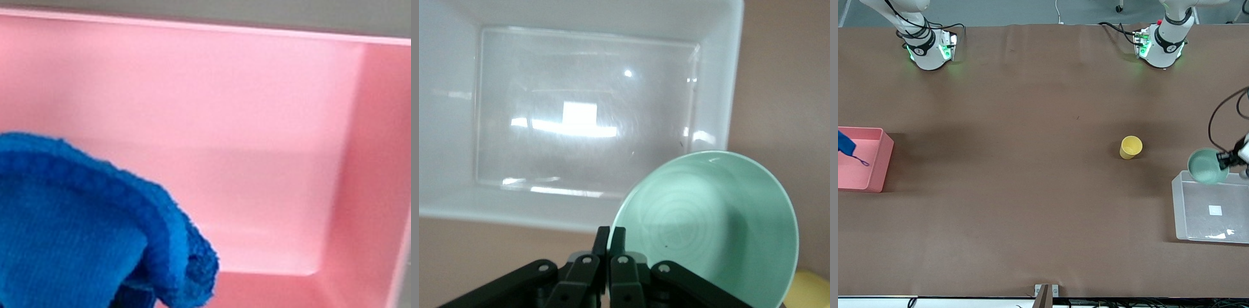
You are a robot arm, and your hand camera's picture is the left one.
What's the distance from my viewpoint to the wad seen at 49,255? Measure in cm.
roughly 13.7 cm
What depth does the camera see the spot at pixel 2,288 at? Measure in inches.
roughly 5.3 in
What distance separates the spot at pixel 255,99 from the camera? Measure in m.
roughly 0.458 m
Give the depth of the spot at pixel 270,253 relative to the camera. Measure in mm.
roughly 514 mm
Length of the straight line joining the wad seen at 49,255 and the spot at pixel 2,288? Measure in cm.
roughly 1.4 cm
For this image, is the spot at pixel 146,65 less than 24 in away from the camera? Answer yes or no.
yes
